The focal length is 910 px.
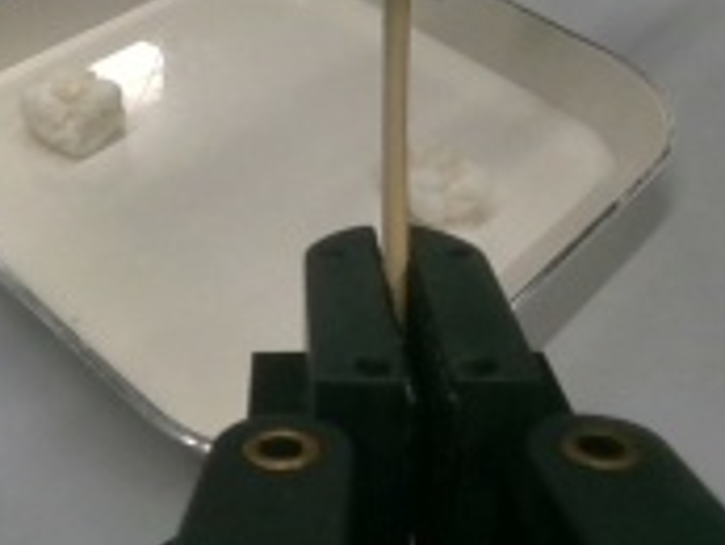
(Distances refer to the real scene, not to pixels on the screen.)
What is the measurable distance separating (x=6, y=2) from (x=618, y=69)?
0.15 meters

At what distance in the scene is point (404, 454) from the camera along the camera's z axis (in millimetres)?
78

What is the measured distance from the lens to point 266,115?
0.23m

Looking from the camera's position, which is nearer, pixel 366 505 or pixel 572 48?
pixel 366 505

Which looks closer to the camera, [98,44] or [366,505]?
[366,505]

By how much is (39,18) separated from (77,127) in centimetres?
4.6

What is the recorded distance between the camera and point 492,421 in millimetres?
75

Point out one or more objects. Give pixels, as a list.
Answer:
- skewer [400, 18]

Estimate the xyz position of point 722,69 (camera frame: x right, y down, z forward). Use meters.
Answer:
(0.102, -0.058, 0.267)

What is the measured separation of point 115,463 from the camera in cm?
16.1

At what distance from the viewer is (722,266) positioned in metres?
0.21

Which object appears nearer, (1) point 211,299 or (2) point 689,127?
(1) point 211,299

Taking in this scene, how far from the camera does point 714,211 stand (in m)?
0.23

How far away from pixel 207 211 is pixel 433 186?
51mm

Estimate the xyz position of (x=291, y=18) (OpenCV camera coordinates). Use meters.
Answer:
(-0.021, -0.072, 0.257)

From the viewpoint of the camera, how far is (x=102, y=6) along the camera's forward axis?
0.794ft

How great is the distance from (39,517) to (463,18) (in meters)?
0.17

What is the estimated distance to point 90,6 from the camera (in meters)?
0.24
